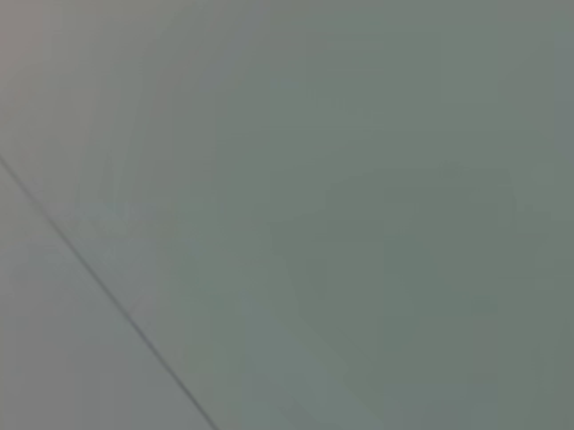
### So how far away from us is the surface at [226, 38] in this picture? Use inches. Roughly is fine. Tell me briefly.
The camera sees the surface at [226, 38] at a depth of 18 inches.

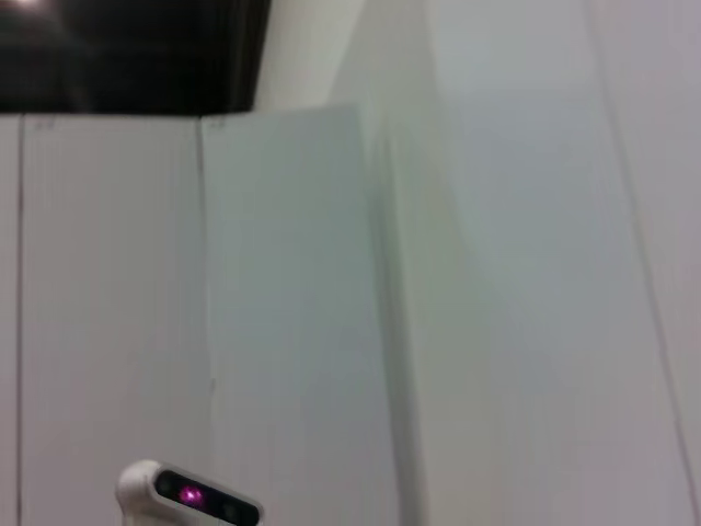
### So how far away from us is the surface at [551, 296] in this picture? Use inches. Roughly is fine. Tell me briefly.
The camera sees the surface at [551, 296] at a depth of 27 inches.

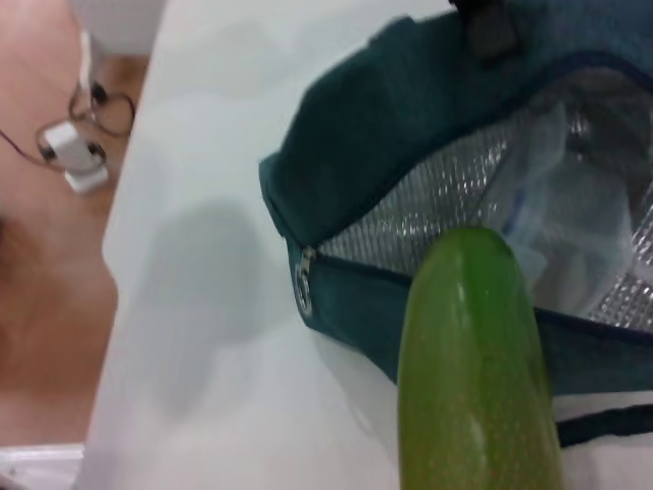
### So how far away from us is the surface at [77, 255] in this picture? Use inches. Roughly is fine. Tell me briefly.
The camera sees the surface at [77, 255] at a depth of 61 inches.

